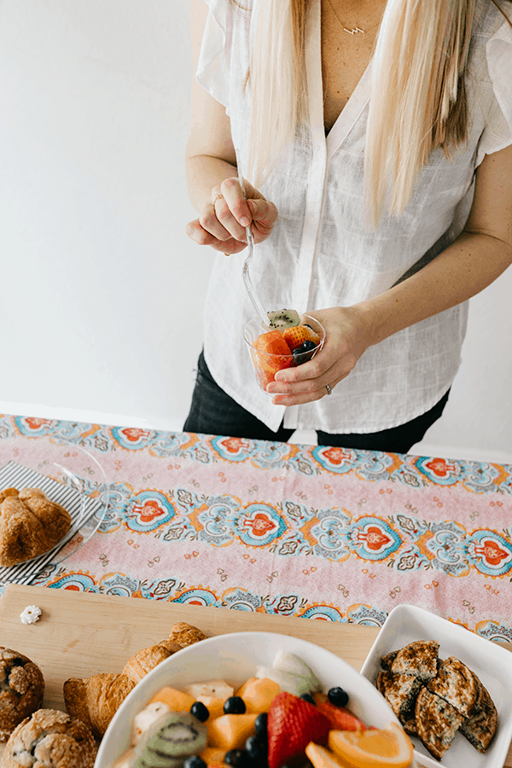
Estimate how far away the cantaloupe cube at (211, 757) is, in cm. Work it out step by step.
Edge pixels: (199, 754), (224, 759)
True span: about 1.9 cm
Span in the image = sqrt((224 - 199)^2 + (759 - 754)^2) = 25 px
Focal length: about 610 px
Distance from the camera = focal length * true span / span in the image = 610 * 1.9 / 25 = 46.4 cm
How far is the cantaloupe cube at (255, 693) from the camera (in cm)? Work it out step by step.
Edge pixels: (236, 692), (280, 692)
True span: about 3.7 cm
Span in the image = 280 - 236 = 44 px
Distance from the camera = focal length * true span / span in the image = 610 * 3.7 / 44 = 51.3 cm
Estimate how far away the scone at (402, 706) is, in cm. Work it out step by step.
Edge pixels: (408, 675), (408, 734)
True span: about 6.3 cm
Span in the image = 734 - 675 = 59 px
Distance from the camera = focal length * true span / span in the image = 610 * 6.3 / 59 = 65.1 cm
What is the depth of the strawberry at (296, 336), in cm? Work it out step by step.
Edge pixels: (285, 341), (308, 328)
True span: about 3.5 cm
Span in the image = sqrt((308 - 285)^2 + (341 - 328)^2) = 26 px
Distance from the camera = focal length * true span / span in the image = 610 * 3.5 / 26 = 82.1 cm
